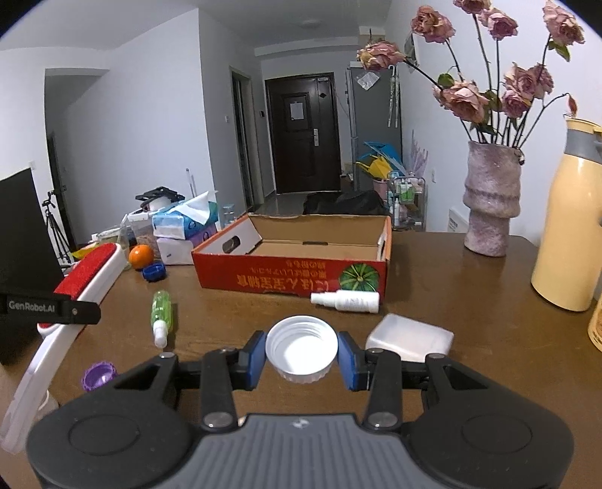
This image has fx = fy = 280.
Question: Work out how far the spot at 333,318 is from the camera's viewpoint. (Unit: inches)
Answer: ~15 in

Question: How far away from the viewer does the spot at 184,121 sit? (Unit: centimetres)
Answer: ~244 cm

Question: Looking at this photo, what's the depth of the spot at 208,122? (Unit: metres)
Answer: ~2.51 m

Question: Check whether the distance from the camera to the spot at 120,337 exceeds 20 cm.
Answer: yes

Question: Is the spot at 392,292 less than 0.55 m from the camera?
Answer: yes

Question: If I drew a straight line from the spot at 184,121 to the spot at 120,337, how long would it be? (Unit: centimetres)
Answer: ~282 cm

